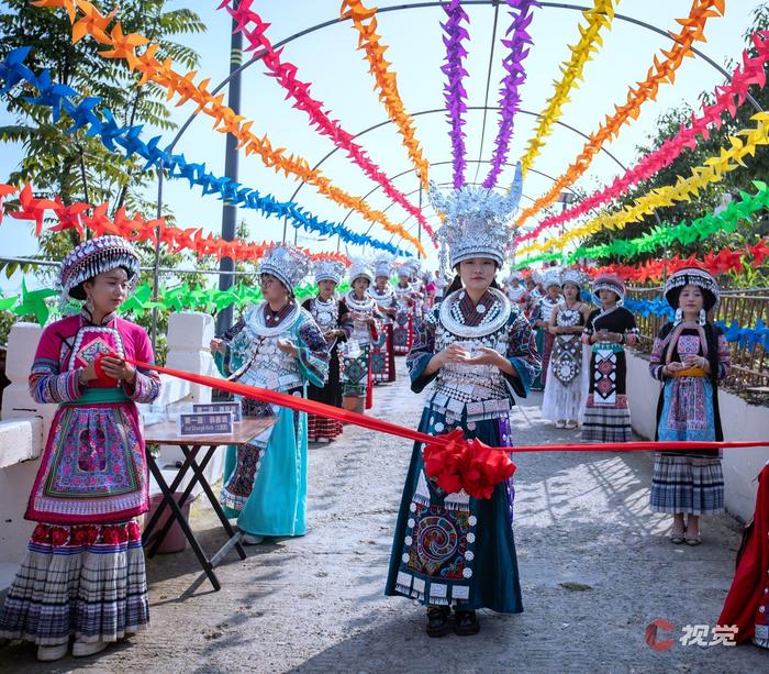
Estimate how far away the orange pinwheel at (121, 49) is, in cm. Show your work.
Edge pixels: (101, 43), (140, 63)
Physical span ≈ 24.4 cm
Span in pixels = √((140 − 101)² + (63 − 43)²) = 44 px
Focal length ≈ 800 px
Depth = focal length × physical span ÷ span in pixels = 800 × 24.4 ÷ 44 = 443.6 cm
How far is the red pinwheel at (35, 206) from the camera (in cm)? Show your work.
Edge pixels: (24, 186), (56, 210)
Physical span ≈ 19.1 cm
Span in pixels = √((56 − 24)² + (210 − 186)²) = 40 px
Depth = focal length × physical span ÷ span in pixels = 800 × 19.1 ÷ 40 = 382.0 cm
